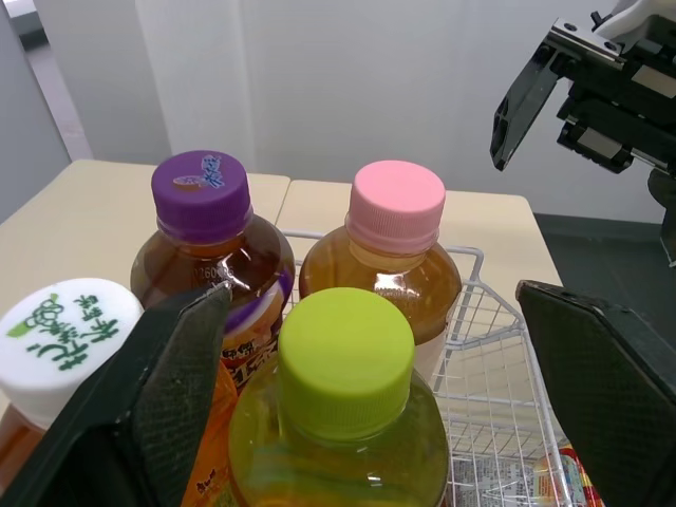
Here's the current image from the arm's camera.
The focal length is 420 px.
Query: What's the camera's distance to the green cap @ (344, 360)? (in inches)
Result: That's 3 in.
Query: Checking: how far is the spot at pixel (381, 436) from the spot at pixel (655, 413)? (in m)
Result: Around 0.05 m, point to point.
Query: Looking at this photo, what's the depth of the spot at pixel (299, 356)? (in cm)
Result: Looks like 8 cm.
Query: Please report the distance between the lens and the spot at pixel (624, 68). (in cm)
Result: It's 17 cm away.
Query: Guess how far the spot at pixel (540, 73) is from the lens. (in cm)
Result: I'd estimate 17 cm.
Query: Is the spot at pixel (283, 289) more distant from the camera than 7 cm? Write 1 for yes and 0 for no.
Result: 1
